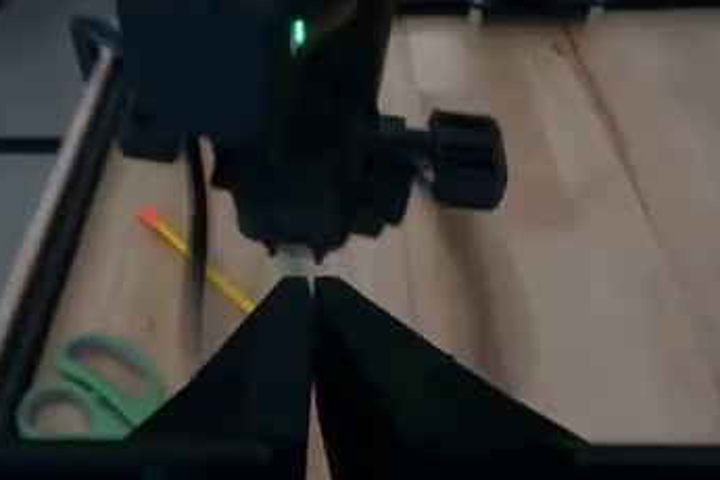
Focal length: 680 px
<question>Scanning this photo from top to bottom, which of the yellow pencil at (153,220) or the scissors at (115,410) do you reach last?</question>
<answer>the scissors</answer>
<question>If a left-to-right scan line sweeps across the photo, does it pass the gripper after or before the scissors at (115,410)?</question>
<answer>after</answer>
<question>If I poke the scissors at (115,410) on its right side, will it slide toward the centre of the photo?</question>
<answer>no</answer>
